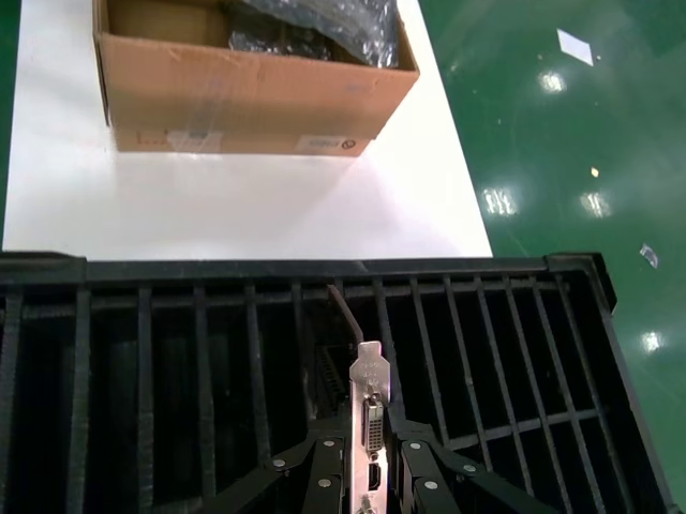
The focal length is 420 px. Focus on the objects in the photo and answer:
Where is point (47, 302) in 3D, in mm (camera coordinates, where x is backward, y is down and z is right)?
(-287, 30, -205)

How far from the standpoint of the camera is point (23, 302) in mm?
278

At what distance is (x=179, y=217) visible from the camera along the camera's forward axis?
46.8 centimetres

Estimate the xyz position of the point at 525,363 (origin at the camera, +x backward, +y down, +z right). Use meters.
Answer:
(-0.422, 0.105, 0.182)

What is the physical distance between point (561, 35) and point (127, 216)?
8.973ft

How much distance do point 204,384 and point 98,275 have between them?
0.10 meters

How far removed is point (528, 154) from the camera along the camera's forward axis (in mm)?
1915

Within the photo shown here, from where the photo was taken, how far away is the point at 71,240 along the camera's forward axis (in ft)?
1.38

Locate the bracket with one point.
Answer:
(370,412)

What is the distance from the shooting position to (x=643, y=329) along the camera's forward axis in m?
1.82

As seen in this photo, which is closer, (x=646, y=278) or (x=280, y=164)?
(x=280, y=164)

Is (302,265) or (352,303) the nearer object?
(302,265)

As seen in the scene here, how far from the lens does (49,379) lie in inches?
13.05

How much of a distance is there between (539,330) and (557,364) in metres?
0.04

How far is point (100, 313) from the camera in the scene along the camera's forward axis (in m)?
0.30

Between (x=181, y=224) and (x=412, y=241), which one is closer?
(x=181, y=224)

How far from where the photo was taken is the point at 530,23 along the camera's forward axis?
90.86 inches

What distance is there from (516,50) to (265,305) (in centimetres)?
234.1
